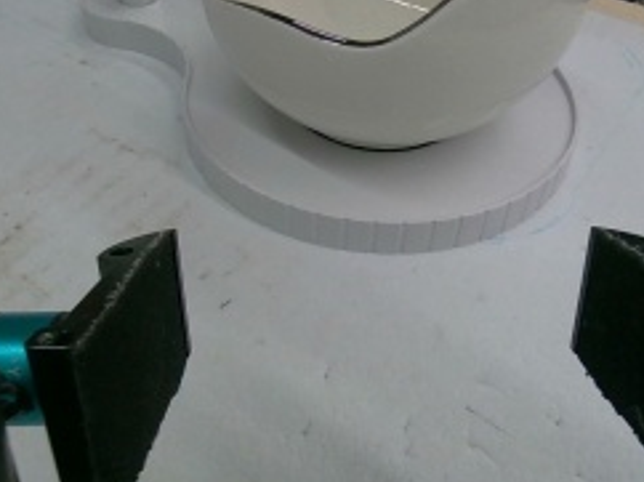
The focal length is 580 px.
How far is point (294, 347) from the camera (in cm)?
17.9
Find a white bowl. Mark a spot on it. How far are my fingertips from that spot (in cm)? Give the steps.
Where the fingertips would meet: pixel (379, 342), depth ≈ 11.2 cm
White bowl: pixel (397, 49), depth ≈ 15.9 cm
Ahead = object depth − fingertip depth = 15.9 − 11.2 = 4.7 cm
Right of the fingertips ≈ 0.9 cm
Down from the fingertips ≈ -7.7 cm
Total distance = √(ahead² + right² + down²) = √(4.7² + 0.9² + (-7.7)²) = 9.1 cm
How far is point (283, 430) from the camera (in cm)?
16.1
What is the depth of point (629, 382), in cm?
9.5
